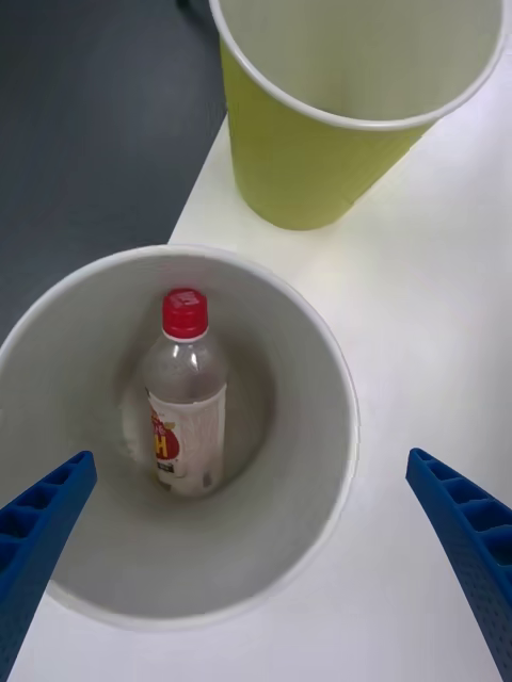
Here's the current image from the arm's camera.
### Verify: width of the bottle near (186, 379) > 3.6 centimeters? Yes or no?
yes

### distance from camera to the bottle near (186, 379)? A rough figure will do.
It's 31 centimeters away.

